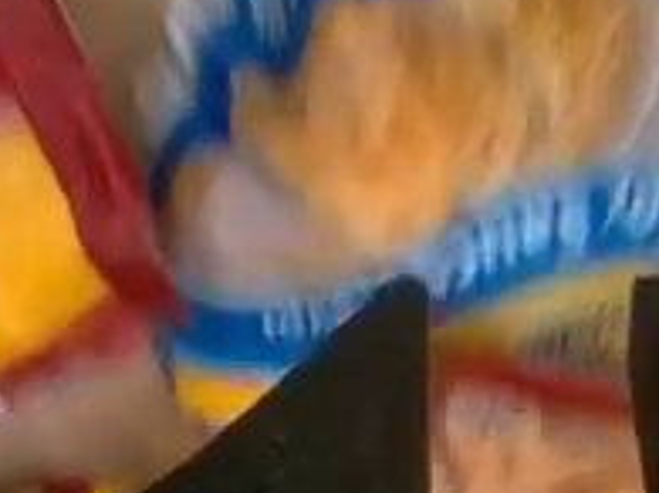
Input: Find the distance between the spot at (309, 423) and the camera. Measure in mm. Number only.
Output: 75
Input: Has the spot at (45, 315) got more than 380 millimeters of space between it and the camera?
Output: Nope
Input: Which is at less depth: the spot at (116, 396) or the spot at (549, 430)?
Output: spot at (549, 430)
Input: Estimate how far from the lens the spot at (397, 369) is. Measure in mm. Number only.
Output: 84
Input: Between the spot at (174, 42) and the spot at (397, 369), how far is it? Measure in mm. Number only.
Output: 115
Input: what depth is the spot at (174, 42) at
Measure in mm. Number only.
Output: 186
